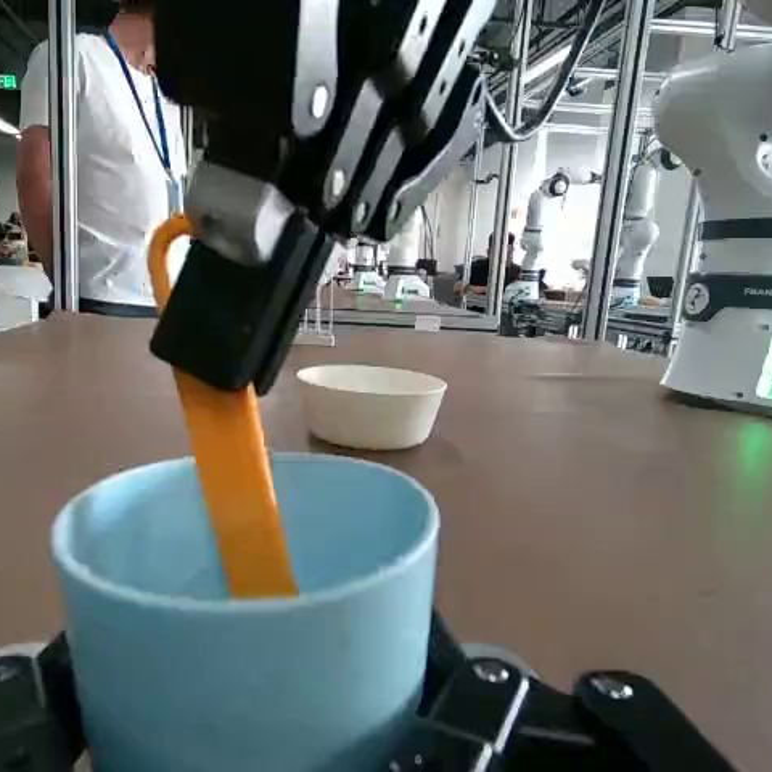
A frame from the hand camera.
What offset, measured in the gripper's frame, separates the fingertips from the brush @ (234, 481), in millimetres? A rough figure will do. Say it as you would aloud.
left six millimetres, then up thirty-five millimetres, then back nineteen millimetres
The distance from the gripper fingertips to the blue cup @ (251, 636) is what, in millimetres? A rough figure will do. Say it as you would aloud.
seventy-four millimetres
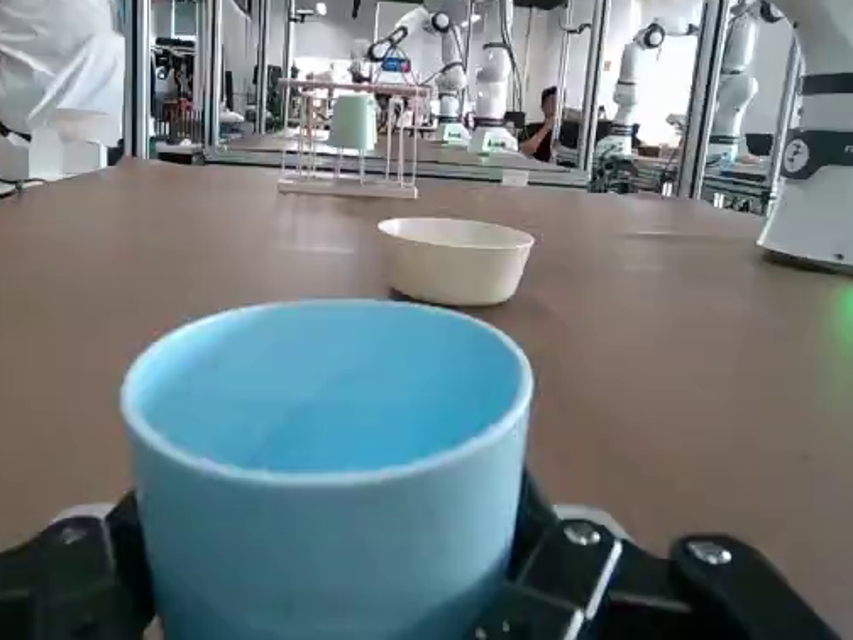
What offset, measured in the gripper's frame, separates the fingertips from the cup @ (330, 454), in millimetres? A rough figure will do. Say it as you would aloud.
left four millimetres, then up three millimetres, then back six millimetres
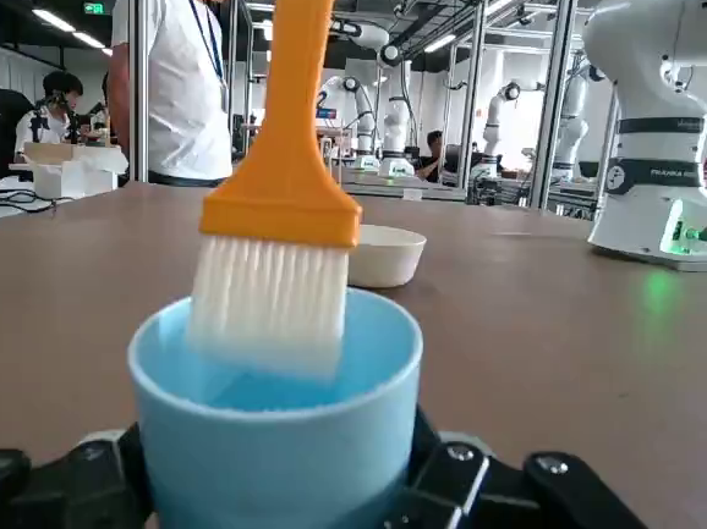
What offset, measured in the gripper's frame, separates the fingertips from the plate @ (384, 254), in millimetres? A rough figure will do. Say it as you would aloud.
right sixty-seven millimetres, then up two millimetres, then forward two hundred ninety-eight millimetres
